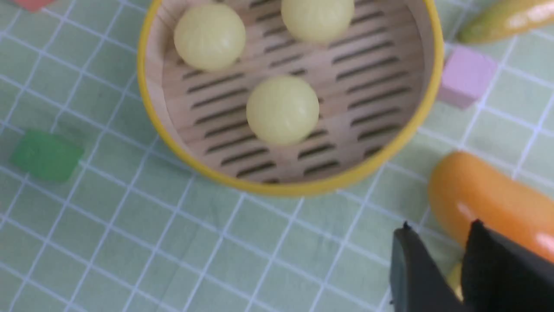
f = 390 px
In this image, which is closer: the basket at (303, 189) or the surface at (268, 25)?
Going with the basket at (303, 189).
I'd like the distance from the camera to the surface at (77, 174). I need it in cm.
37.8 cm.
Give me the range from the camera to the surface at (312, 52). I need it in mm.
Estimated at 320 mm.
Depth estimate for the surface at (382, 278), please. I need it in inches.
Roughly 12.6 in.
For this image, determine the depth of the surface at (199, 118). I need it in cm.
Its depth is about 32.1 cm.
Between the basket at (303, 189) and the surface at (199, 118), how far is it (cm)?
About 11.0 cm, straight-line.
